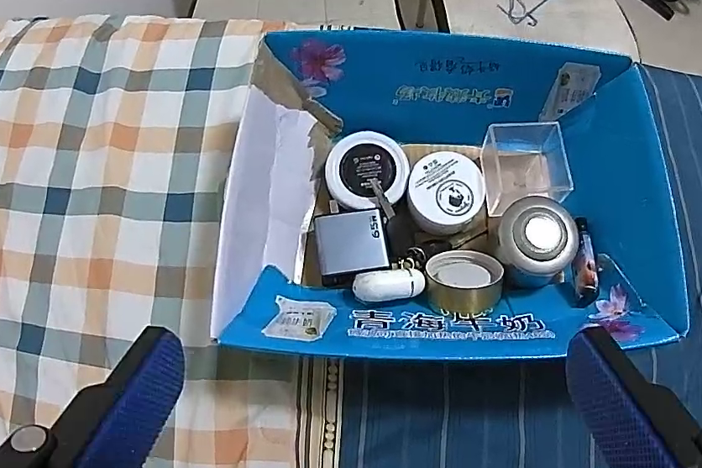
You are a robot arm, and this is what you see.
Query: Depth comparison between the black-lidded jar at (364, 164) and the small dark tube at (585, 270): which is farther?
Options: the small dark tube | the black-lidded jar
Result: the black-lidded jar
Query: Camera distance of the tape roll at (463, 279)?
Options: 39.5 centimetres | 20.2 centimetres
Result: 39.5 centimetres
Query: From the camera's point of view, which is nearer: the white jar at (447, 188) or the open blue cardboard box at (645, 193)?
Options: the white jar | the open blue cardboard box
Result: the open blue cardboard box
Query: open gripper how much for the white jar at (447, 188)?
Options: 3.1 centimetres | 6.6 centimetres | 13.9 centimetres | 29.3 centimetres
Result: 6.6 centimetres
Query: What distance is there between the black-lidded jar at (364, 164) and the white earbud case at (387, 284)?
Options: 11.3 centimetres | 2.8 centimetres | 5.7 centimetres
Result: 11.3 centimetres
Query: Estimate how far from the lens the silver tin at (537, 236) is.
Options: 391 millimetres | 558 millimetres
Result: 391 millimetres
